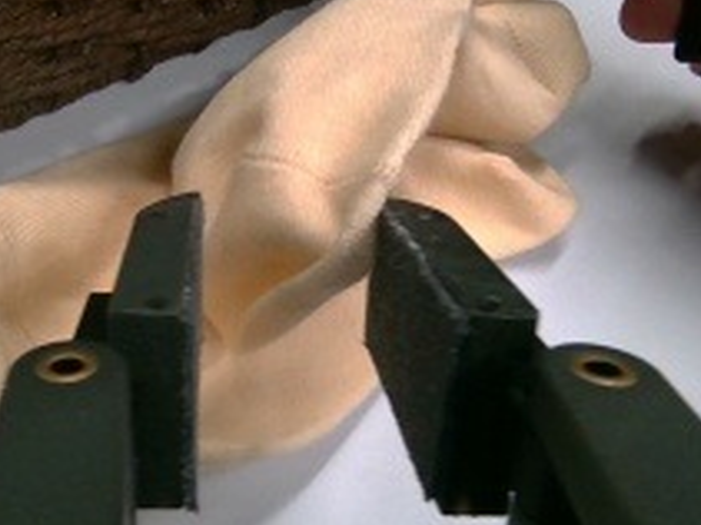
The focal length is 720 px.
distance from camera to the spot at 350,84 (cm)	13.5
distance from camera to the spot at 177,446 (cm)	7.5
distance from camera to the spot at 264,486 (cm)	12.9
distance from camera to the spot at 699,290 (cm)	22.8
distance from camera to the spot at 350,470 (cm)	13.9
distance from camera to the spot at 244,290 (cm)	11.9
